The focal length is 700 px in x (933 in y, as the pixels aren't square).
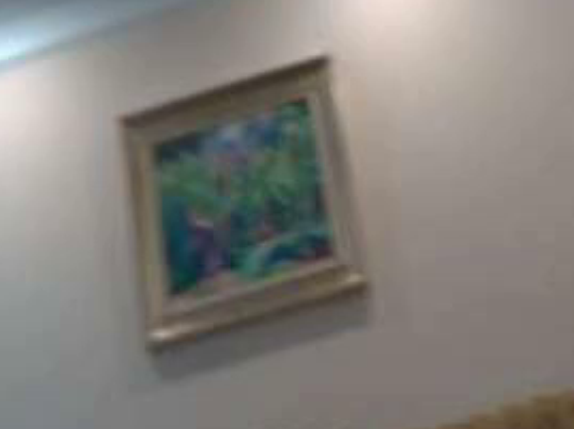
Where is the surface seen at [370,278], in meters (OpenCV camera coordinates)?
(0.289, 0.170, 2.412)

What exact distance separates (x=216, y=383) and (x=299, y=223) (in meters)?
0.51

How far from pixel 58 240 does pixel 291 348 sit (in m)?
0.92

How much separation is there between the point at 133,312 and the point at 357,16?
45.35 inches

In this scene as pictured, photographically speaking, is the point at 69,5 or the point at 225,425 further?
the point at 69,5

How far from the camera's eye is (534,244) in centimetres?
236.2

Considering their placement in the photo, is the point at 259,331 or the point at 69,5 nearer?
the point at 259,331

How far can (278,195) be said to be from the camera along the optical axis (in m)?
2.49

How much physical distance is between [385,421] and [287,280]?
501 millimetres

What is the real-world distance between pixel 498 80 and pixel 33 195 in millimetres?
1733

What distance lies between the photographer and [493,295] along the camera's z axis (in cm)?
234.3

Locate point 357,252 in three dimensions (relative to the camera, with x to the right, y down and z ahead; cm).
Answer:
(24.5, 10.3, 242.2)

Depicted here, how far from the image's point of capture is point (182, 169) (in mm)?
2552

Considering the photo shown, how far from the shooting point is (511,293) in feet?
7.67

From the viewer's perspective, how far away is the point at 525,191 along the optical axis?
2.40 meters

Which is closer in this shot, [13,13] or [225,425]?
[225,425]

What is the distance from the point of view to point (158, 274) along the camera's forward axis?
2488 millimetres

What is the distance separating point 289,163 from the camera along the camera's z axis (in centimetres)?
250.7

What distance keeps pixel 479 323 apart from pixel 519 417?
394 millimetres

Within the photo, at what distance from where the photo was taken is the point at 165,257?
2.50 m

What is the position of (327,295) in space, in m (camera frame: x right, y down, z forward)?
(0.141, 0.215, 2.418)
